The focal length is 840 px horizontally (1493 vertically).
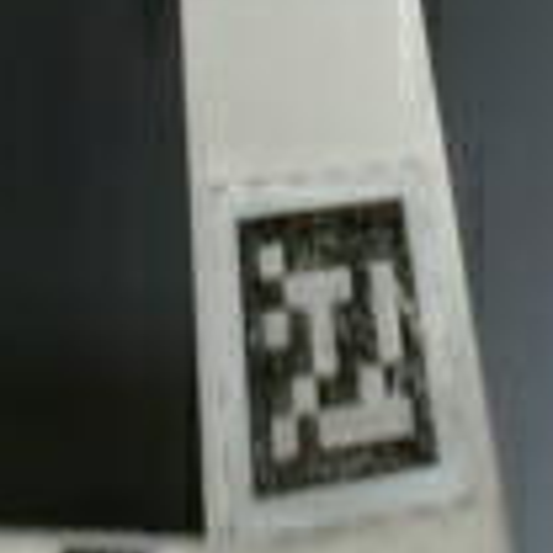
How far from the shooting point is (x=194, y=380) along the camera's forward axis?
0.226 m

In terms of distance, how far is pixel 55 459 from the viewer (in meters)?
0.225

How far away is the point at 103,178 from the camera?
0.223 meters

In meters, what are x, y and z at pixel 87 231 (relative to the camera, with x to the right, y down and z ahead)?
(-0.049, -0.007, 0.224)

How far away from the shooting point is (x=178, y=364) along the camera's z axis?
22.6 cm

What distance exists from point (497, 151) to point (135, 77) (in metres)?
0.098

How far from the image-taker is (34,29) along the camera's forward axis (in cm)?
22.2

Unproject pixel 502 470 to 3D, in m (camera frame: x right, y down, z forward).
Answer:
(0.062, 0.030, 0.229)

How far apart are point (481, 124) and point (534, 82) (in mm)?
16

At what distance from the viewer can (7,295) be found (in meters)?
0.223

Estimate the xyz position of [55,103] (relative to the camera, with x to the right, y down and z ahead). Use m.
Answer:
(-0.057, -0.025, 0.223)

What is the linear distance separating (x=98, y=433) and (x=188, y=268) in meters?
0.034

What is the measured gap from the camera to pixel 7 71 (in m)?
0.222

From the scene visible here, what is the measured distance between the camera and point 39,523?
0.740 ft

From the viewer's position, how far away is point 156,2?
22.3 cm
